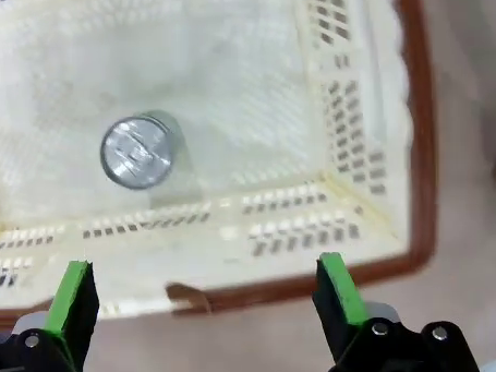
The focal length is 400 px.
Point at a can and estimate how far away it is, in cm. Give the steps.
Location: (138, 148)
Edges: (100, 150), (178, 150)
Span in pixels = 178 - 100 = 78 px
True span ≈ 5.3 cm
Depth = focal length × true span / span in pixels = 400 × 5.3 / 78 = 27.2 cm
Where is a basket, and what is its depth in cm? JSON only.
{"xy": [255, 15], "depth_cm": 37.0}
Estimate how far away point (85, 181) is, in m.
0.402
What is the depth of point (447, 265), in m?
0.418
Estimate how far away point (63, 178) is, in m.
0.402
